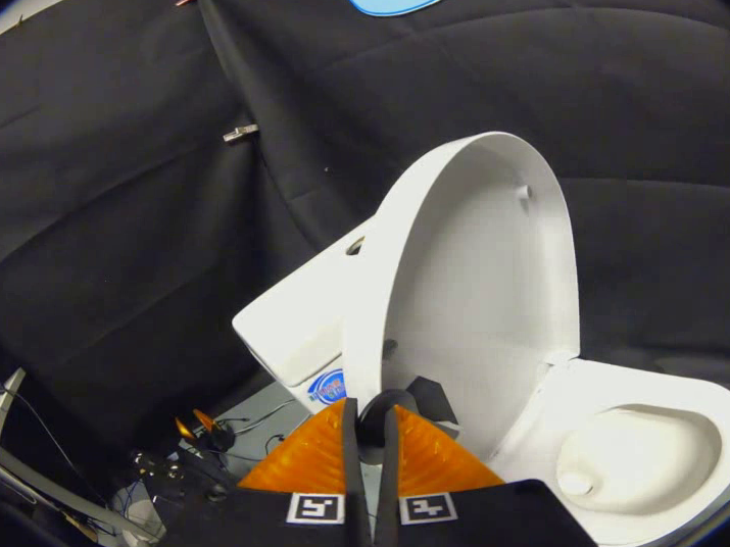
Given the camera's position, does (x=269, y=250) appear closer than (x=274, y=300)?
No

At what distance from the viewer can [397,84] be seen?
63.7 centimetres

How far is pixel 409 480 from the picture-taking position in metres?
0.081

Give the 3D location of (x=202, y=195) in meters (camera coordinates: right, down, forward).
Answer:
(-0.487, -0.266, 0.895)

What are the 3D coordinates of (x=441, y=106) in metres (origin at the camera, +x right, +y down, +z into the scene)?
(0.160, -0.405, 0.613)

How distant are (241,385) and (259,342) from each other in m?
1.121

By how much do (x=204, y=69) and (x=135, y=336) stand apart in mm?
974

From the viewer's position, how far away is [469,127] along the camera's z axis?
606 mm

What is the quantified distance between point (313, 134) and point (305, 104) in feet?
0.358

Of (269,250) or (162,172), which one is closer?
(162,172)

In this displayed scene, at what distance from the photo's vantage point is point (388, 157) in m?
0.800

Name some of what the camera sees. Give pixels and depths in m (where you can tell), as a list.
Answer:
- toilet lid (473,289)
- white cistern (299,314): 0.287 m
- toilet bowl (636,457)

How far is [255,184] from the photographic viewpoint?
100.5 centimetres

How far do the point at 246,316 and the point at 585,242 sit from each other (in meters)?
0.638

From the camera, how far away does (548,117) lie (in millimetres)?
480

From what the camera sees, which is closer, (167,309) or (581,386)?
(581,386)

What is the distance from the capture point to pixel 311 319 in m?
0.272

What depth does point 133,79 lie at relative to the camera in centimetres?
64.5
